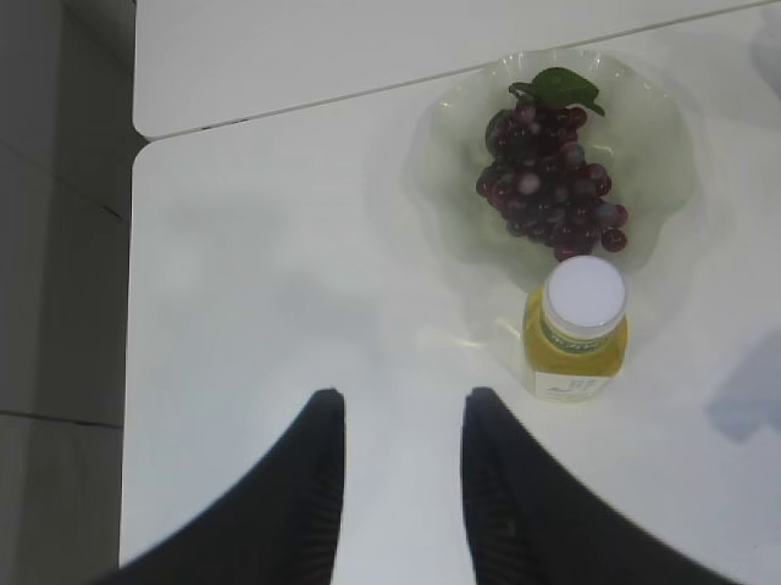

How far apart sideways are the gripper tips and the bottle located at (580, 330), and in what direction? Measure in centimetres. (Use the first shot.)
Roughly 9.2 centimetres right.
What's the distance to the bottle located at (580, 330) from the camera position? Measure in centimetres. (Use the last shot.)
Depth: 30.3 centimetres.
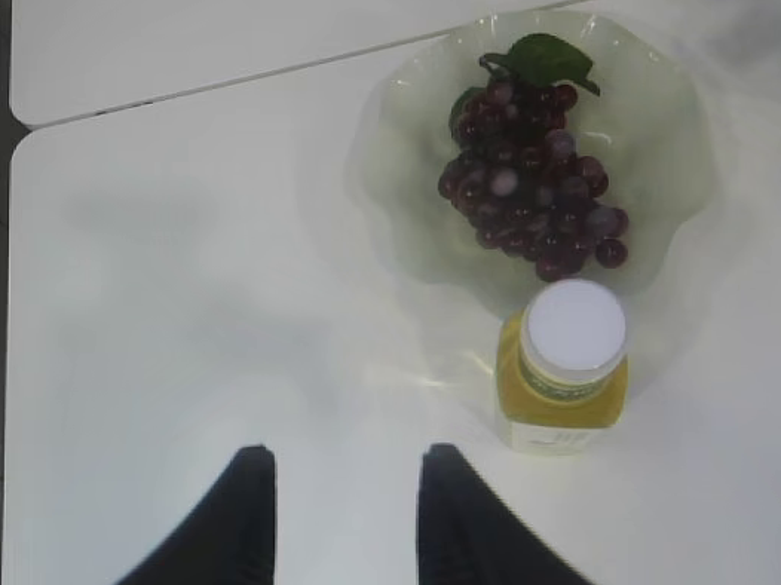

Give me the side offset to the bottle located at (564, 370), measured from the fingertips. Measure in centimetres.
It's 8.8 centimetres right.
